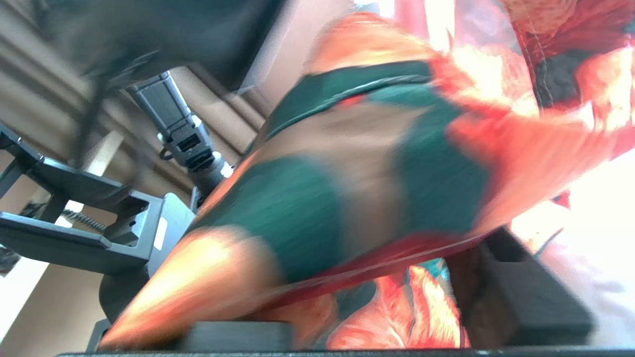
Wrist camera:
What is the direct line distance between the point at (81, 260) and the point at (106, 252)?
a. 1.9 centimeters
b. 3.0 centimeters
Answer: b. 3.0 centimeters
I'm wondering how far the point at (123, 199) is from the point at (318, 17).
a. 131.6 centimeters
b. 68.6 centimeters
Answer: a. 131.6 centimeters
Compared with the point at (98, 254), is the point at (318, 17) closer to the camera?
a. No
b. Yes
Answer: a. No
